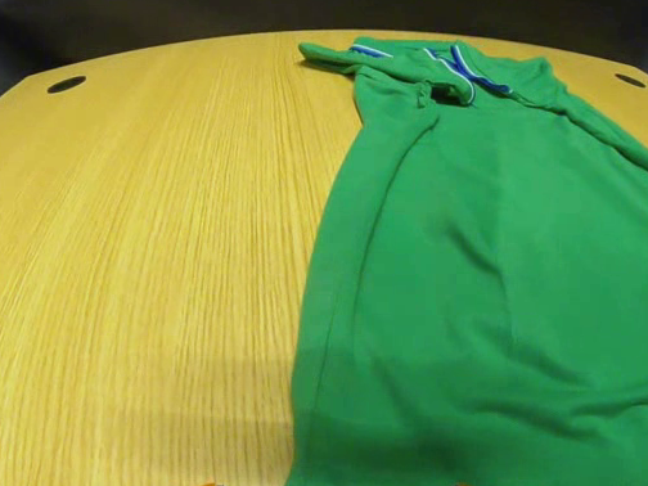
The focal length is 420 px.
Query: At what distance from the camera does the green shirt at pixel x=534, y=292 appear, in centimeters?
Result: 18.0
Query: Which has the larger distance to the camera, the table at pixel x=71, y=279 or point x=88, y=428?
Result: table at pixel x=71, y=279
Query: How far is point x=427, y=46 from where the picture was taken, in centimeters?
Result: 47.6
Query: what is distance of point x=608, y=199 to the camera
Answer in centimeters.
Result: 23.7
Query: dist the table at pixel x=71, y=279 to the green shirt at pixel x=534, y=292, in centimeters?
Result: 24.1
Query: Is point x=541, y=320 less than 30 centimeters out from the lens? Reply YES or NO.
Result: YES.
